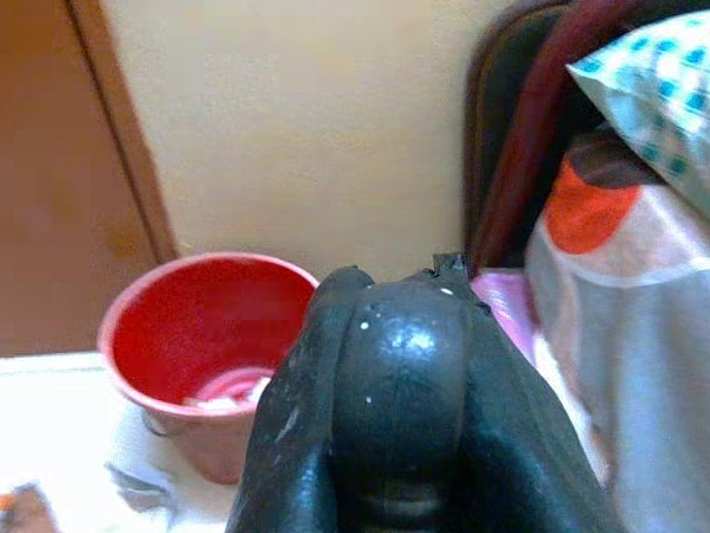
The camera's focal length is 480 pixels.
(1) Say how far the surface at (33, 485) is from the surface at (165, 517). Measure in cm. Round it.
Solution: 22 centimetres or so.
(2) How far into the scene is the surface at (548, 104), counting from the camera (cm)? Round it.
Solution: Estimated at 49 centimetres.
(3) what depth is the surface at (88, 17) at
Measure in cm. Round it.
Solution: Maybe 52 centimetres.
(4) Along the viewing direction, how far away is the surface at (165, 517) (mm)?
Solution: 729 millimetres from the camera.
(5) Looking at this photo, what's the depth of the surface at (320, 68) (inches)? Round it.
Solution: It's roughly 23 inches from the lens.
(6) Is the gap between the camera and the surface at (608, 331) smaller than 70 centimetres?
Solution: yes
